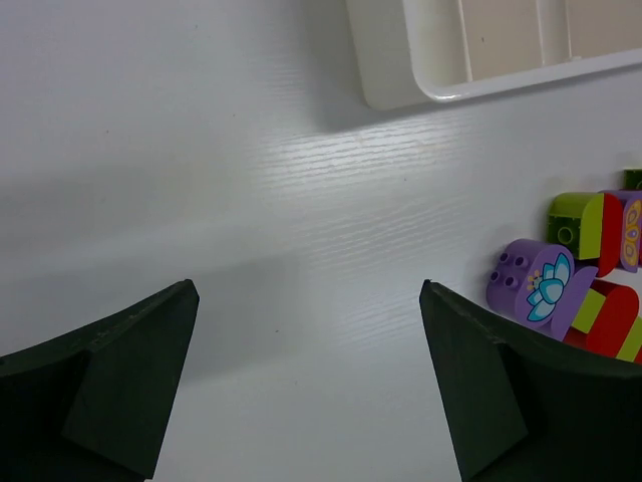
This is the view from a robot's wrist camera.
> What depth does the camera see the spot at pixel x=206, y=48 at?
Maybe 22.6 centimeters.
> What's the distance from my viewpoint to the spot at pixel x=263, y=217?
Maybe 24.9 centimeters.
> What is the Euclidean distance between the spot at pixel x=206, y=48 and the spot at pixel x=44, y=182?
That's roughly 11.7 centimeters.
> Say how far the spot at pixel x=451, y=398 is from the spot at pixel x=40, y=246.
approx 22.7 centimeters
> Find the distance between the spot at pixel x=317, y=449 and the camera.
Looks like 28.2 centimeters.
